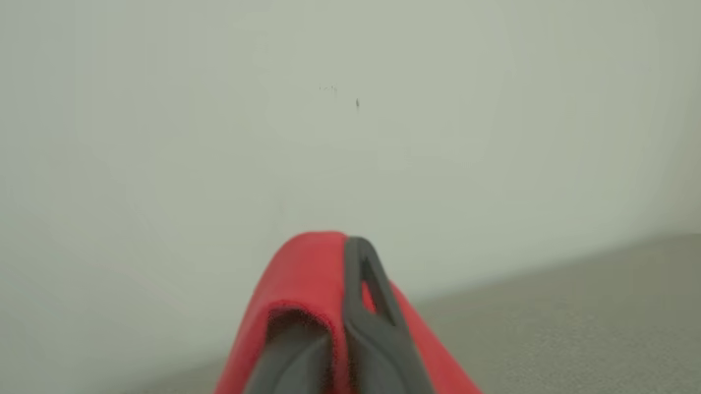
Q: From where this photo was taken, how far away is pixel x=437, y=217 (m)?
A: About 0.513 m.
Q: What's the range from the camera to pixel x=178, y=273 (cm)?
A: About 40.9 cm.
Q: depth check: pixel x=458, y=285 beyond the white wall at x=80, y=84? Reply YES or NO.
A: YES.
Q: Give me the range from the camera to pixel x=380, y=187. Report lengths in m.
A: About 0.464 m.
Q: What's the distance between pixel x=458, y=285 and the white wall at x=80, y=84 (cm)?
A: About 41.5 cm.
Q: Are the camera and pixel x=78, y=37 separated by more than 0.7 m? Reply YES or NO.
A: NO.
